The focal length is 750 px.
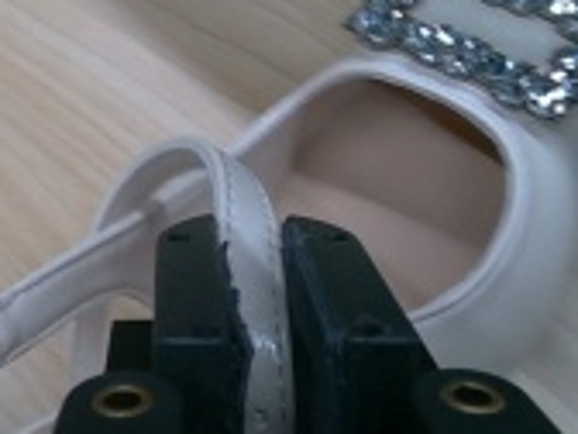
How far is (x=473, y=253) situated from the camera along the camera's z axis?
21.1 cm

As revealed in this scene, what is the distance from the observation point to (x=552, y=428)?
0.07 metres

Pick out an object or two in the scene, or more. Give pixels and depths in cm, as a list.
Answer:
- sparkling buckle (490,32): 17.7 cm

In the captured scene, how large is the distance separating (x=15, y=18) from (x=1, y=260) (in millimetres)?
78

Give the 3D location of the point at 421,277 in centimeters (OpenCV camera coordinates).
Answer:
(3.5, 1.6, 20.8)

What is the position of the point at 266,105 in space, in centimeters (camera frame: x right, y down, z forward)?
(-0.7, -3.3, 22.1)

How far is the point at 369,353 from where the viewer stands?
77 mm

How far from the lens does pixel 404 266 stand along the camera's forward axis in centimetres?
20.9

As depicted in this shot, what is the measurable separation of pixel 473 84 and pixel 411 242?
2.07 inches

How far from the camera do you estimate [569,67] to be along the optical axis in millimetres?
176

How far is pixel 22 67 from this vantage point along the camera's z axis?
0.22 meters

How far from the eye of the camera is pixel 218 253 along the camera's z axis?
102mm

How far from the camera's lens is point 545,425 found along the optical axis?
0.07 meters

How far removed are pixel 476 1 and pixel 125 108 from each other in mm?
100
